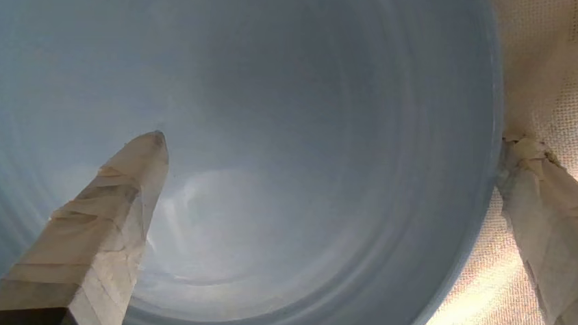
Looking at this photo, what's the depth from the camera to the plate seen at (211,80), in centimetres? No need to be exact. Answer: 14cm.
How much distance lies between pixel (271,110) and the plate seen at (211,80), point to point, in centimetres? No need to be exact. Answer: 2cm.
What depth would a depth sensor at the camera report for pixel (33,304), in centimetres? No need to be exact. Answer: 7cm.
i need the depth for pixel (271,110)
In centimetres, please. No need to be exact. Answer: 14cm.
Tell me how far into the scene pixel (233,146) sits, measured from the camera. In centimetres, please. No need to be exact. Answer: 14cm.
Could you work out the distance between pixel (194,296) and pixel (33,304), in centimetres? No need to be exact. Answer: 9cm.
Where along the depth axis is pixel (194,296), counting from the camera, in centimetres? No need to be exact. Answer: 16cm.
